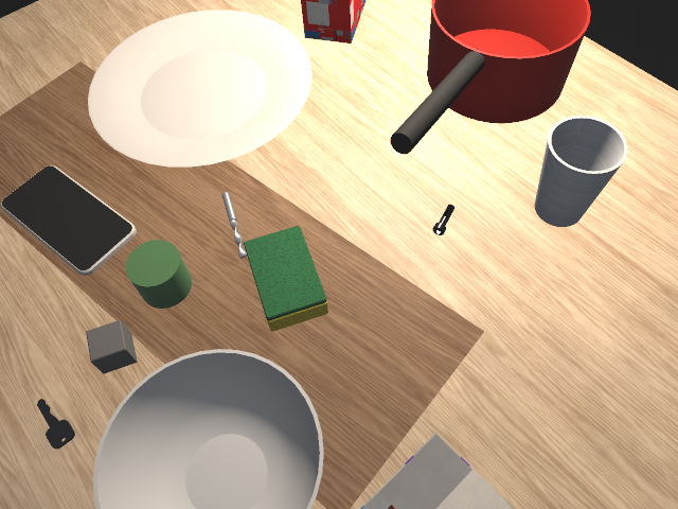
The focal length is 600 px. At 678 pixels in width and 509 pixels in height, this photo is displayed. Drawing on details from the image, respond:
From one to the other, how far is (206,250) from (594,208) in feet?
1.330

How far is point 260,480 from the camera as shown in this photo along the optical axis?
489 millimetres

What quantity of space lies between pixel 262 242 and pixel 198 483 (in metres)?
0.222

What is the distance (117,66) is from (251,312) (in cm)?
38.8

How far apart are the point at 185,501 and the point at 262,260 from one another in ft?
0.715

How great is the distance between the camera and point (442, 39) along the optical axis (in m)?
0.645

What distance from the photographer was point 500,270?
587 millimetres

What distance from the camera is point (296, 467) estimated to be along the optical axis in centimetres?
47.9

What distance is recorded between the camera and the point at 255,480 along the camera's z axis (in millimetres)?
489

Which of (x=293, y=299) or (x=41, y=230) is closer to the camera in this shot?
(x=293, y=299)

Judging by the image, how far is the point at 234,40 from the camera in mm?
773

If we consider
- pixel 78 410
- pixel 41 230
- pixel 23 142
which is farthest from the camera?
pixel 23 142

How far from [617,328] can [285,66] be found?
47.9 centimetres

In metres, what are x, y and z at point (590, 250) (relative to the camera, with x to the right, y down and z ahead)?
(0.251, -0.004, 0.595)

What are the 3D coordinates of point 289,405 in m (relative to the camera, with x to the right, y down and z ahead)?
(-0.040, 0.123, 0.488)

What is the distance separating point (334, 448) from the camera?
50.4 cm

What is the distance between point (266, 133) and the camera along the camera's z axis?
0.673m

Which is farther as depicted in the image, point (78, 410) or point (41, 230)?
point (41, 230)

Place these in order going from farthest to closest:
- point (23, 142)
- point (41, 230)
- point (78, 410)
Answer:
point (23, 142) > point (41, 230) > point (78, 410)

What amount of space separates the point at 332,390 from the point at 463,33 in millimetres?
499

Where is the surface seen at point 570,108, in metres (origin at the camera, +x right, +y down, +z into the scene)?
(0.270, -0.170, 0.697)

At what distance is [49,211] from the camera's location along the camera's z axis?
2.099ft

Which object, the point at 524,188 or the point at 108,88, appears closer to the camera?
the point at 524,188
